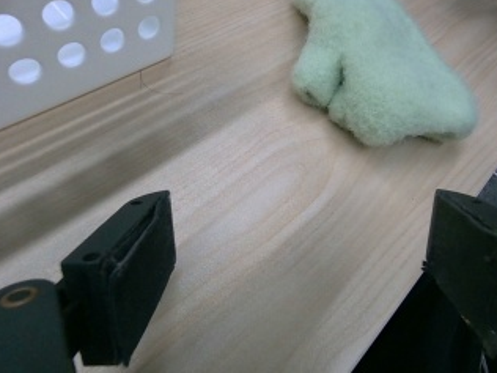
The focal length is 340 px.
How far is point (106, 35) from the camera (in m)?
0.117
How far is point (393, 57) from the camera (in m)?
0.150
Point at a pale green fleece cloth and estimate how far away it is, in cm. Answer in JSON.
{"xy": [373, 74], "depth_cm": 14.3}
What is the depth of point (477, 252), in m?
0.074
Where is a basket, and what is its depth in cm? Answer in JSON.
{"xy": [38, 48], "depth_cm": 10.4}
